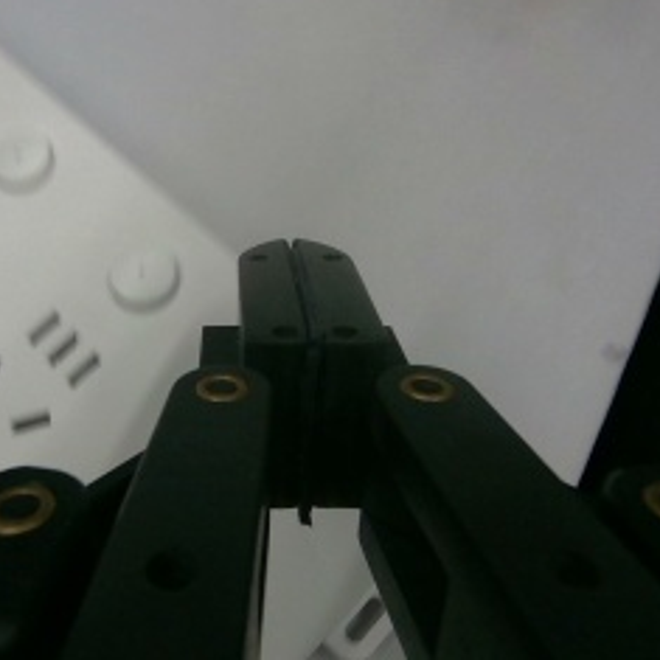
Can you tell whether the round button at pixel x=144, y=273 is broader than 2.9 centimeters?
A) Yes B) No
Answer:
B
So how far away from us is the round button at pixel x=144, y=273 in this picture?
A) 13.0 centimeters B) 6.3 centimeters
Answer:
A
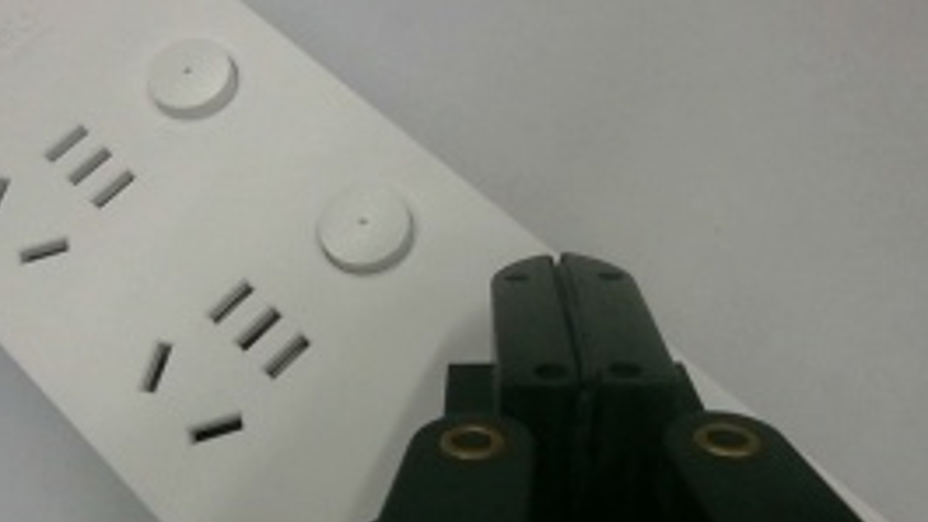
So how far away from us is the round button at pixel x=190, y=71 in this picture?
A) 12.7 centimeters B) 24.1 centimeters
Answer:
A
